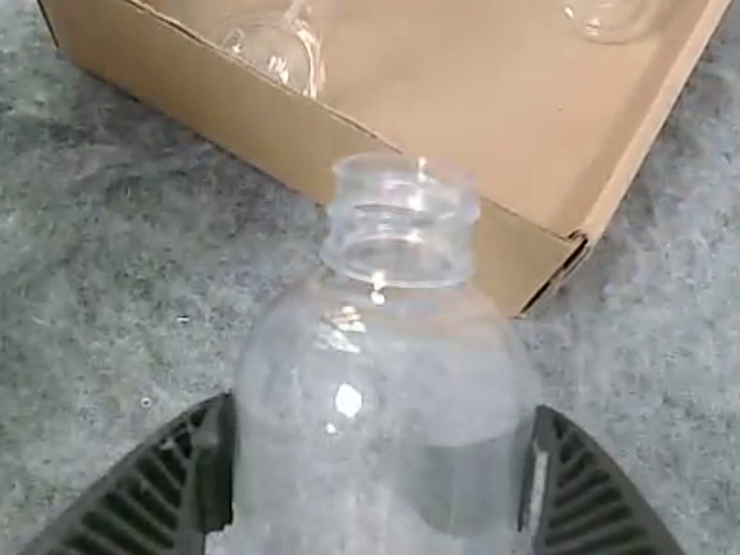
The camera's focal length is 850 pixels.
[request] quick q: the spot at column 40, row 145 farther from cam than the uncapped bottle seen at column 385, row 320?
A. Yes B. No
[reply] A. Yes
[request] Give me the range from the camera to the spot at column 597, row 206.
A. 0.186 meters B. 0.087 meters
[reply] A. 0.186 meters
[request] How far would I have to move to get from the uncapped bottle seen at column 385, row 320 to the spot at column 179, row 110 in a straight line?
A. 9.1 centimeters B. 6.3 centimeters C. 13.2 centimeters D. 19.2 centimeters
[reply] C. 13.2 centimeters
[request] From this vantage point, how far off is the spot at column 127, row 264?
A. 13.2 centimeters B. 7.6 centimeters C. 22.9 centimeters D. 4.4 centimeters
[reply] C. 22.9 centimeters
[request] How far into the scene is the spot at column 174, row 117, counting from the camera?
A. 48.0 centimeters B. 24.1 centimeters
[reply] B. 24.1 centimeters
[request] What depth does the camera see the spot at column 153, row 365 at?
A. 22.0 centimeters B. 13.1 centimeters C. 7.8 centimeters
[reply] A. 22.0 centimeters
